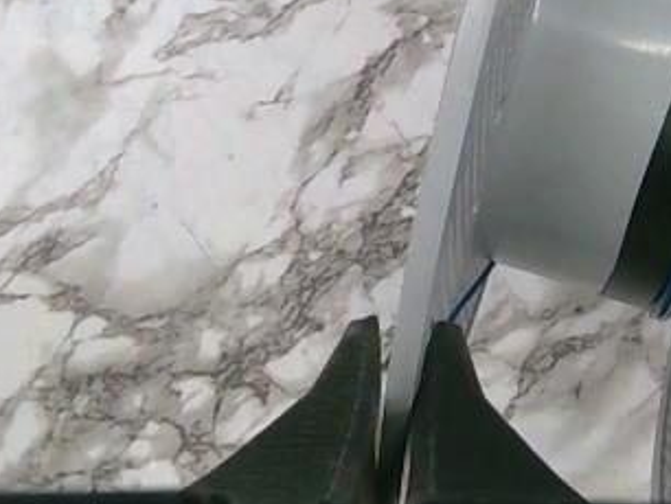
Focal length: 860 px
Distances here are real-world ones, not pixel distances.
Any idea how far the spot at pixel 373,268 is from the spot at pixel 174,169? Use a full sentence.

Between the spot at pixel 373,268 and the spot at pixel 174,169, the distance is 11.2 centimeters.

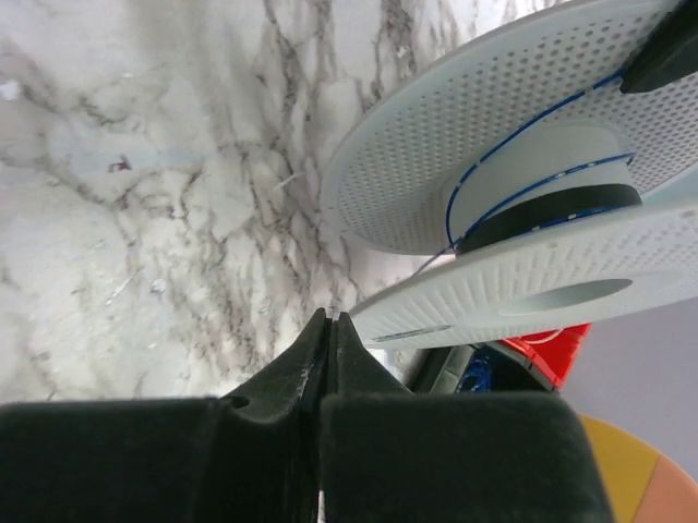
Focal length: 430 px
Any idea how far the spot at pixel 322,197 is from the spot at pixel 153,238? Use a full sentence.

Between the spot at pixel 322,197 and the spot at pixel 153,238, the distance is 8.8 centimeters.

